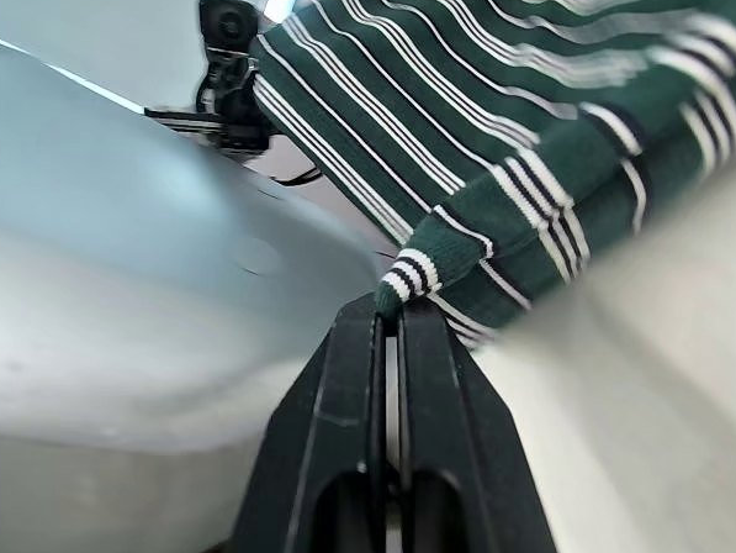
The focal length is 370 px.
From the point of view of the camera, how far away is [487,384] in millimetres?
63

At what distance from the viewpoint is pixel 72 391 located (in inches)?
4.50

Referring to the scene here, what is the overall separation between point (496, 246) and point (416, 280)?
2.5cm

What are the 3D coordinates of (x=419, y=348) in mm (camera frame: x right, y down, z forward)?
(10, 13, 68)

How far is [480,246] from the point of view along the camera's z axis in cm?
9.1

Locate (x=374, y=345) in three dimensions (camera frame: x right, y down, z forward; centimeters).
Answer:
(0.1, 1.3, 6.9)

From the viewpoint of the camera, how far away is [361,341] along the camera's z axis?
70 millimetres

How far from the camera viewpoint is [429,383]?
0.203ft

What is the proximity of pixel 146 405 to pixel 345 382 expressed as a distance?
92mm

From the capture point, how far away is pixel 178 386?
0.128 metres

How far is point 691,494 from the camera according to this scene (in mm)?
103

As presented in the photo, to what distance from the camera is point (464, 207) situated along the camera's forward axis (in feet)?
0.311

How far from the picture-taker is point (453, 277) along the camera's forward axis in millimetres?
88

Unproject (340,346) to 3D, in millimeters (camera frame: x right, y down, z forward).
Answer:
(-5, 13, 69)
